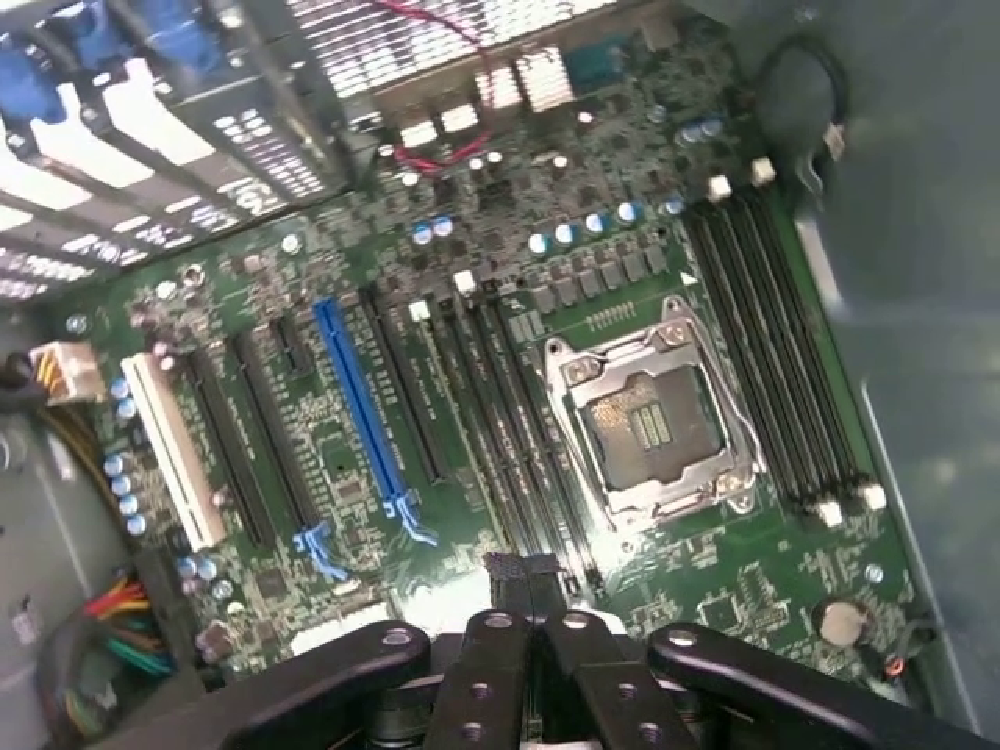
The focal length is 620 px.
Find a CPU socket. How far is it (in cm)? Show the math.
Position in the image: (661, 441)
Edge pixels: (624, 337), (685, 511)
Size in the image = sqrt((685 - 624)^2 + (511 - 337)^2) = 184 px
Actual size: about 8.1 cm
Distance = focal length * actual size / size in the image = 620 * 8.1 / 184 = 27.3 cm
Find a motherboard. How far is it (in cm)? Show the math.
Position in the image: (553, 347)
Edge pixels: (156, 549), (824, 324)
Size in the image = sqrt((824 - 156)^2 + (549 - 324)^2) = 705 px
Actual size: about 31.1 cm
Distance = focal length * actual size / size in the image = 620 * 31.1 / 705 = 27.4 cm
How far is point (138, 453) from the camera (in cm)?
26.8
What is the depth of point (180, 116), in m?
0.17
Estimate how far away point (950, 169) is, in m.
0.18
